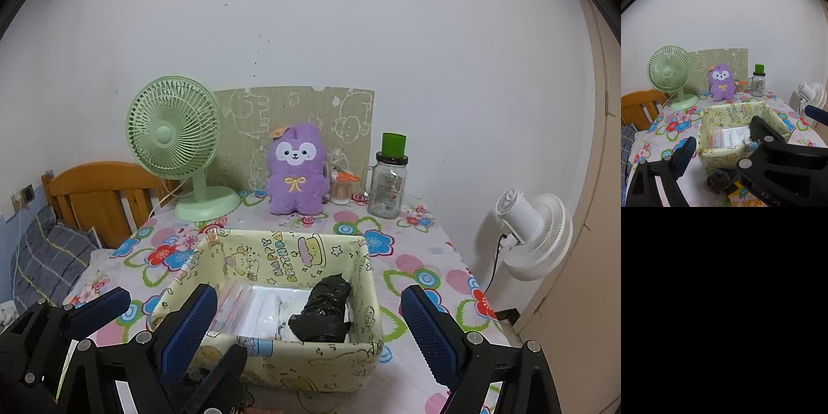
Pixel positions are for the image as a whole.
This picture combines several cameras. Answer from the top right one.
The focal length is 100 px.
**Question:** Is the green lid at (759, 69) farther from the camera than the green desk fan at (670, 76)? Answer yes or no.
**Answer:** Yes

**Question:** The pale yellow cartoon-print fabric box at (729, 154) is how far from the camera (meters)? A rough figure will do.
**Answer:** 0.15 m

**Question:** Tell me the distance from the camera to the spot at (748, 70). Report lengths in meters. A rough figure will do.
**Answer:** 0.62 m

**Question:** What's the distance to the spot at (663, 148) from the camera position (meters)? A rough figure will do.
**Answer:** 0.26 m

